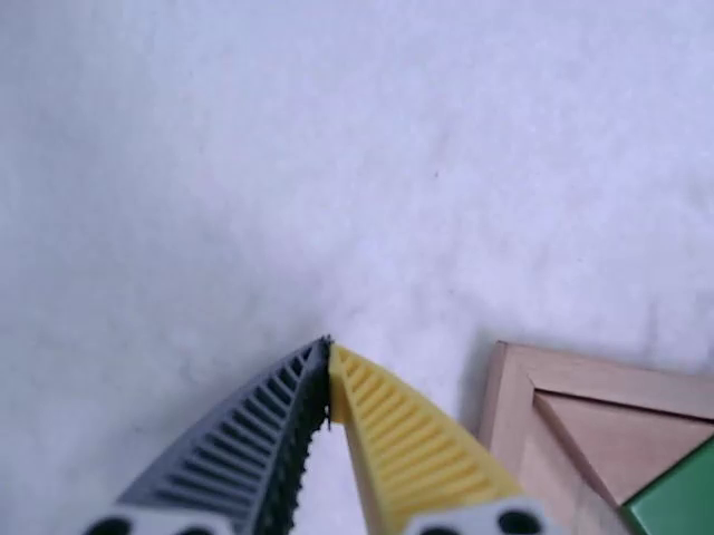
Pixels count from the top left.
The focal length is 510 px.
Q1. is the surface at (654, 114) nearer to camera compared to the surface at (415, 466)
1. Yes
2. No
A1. 2

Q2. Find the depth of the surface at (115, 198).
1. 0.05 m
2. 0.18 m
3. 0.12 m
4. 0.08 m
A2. 3

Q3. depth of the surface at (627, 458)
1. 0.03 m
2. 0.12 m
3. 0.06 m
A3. 2

